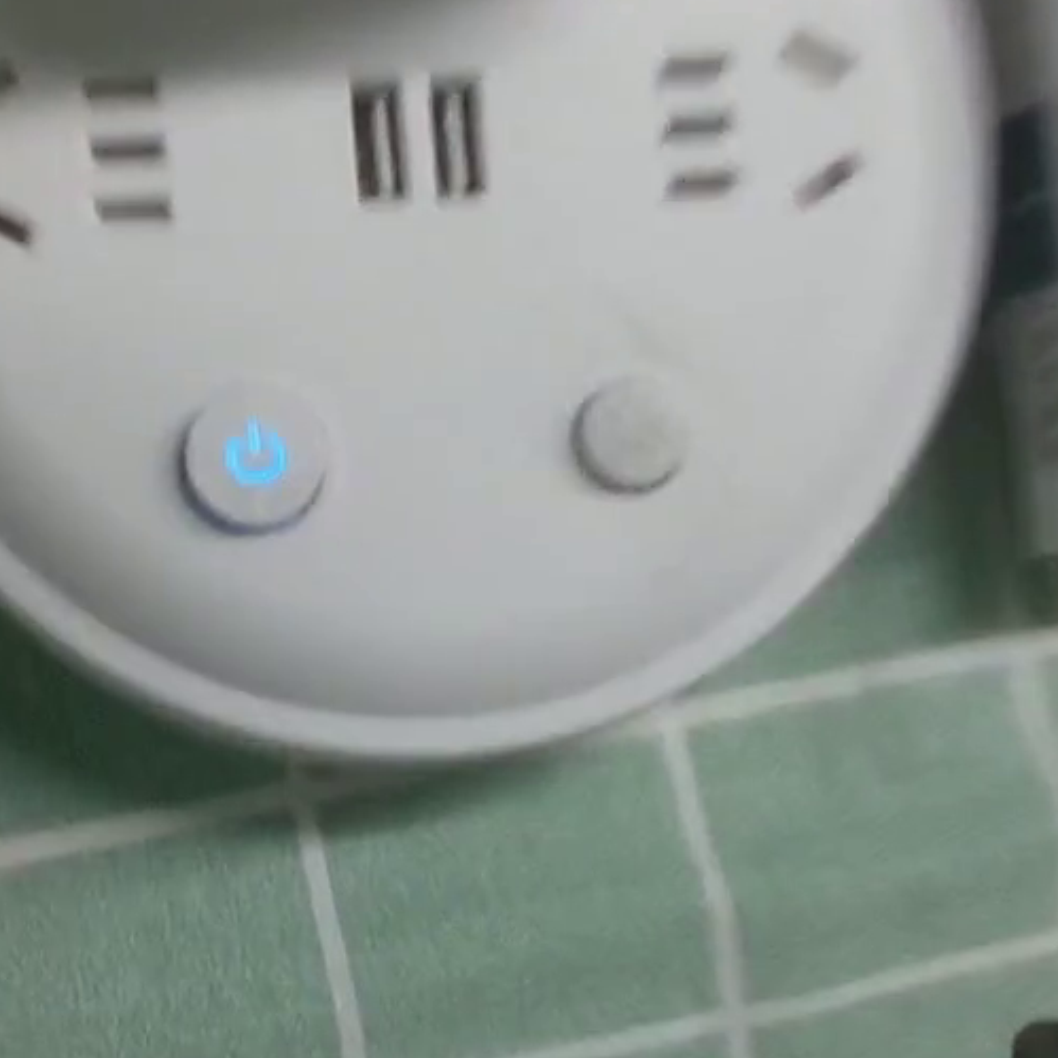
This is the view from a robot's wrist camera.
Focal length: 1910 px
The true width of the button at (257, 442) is 1.5 centimeters.
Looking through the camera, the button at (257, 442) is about 20.6 centimeters away.
